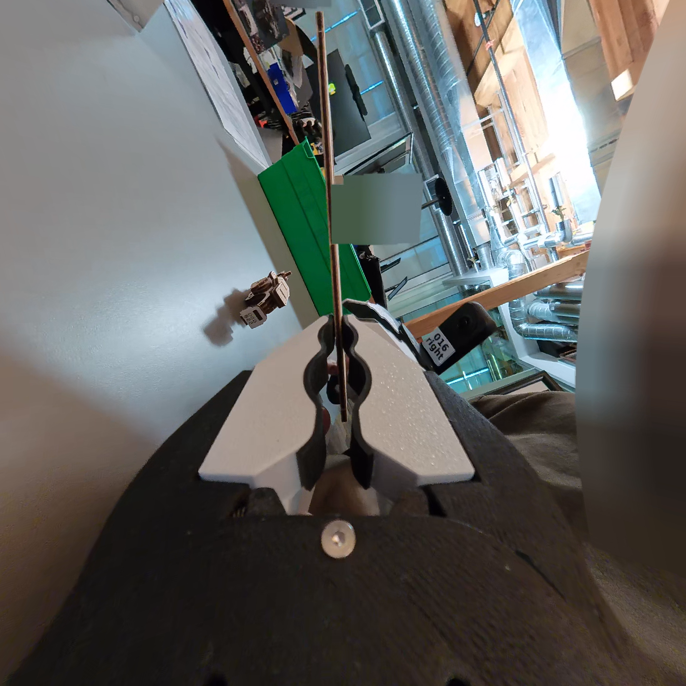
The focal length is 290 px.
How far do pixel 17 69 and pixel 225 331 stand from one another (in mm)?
154

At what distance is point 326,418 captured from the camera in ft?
1.04

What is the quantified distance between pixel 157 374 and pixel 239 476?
102mm

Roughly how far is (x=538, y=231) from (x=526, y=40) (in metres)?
1.97

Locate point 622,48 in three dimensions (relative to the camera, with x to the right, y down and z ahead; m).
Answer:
(2.223, -2.343, 2.289)

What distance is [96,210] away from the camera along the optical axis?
0.467ft

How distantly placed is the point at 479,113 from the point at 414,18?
5.319ft

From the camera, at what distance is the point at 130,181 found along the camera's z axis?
0.17 m

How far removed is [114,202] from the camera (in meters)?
0.16

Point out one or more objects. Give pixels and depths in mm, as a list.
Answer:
- green bin (297, 222): 497 mm
- thin wooden parts sheet (328, 148): 116 mm

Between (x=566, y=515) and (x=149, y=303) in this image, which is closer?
(x=149, y=303)

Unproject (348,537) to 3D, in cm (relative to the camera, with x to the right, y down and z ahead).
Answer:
(0.1, 3.5, 5.2)

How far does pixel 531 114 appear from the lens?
3.41 meters

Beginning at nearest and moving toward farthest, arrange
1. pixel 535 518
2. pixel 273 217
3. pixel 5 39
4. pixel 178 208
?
pixel 535 518 < pixel 5 39 < pixel 178 208 < pixel 273 217

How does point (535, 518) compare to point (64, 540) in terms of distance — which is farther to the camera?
point (64, 540)

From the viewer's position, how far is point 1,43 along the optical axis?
0.13m

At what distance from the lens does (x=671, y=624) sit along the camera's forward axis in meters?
0.16

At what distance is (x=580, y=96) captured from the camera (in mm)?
2040
